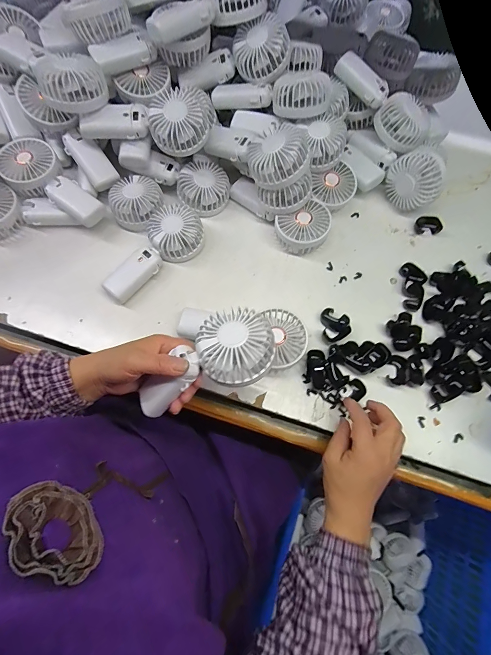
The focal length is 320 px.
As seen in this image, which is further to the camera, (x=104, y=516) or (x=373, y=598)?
(x=373, y=598)

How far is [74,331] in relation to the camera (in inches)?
18.86

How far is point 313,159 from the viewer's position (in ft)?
1.65

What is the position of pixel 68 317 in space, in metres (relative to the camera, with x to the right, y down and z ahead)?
(-0.272, -0.016, 0.490)

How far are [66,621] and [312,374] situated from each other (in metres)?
0.35

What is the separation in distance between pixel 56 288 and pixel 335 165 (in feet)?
1.62

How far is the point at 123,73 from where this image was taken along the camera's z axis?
0.50 meters

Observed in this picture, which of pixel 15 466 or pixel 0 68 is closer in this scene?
pixel 15 466

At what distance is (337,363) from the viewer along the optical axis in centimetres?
46.5

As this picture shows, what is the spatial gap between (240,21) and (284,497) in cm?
74.3

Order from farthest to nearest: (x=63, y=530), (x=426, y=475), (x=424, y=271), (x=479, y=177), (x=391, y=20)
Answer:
(x=391, y=20)
(x=479, y=177)
(x=424, y=271)
(x=426, y=475)
(x=63, y=530)

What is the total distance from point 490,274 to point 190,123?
20.91 inches

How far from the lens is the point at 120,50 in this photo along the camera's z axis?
48.0cm

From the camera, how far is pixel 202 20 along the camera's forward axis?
458 mm

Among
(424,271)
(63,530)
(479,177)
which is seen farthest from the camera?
(479,177)

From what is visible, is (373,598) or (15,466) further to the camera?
(373,598)

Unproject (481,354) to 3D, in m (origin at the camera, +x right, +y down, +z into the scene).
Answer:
(0.351, 0.040, 0.476)

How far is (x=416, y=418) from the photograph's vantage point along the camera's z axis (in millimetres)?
444

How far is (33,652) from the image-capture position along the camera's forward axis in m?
0.17

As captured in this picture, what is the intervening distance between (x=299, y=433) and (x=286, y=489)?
143mm

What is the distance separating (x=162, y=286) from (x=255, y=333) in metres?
0.23

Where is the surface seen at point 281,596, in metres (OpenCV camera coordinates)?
(0.039, 0.293, 0.348)

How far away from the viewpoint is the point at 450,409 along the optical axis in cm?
44.7
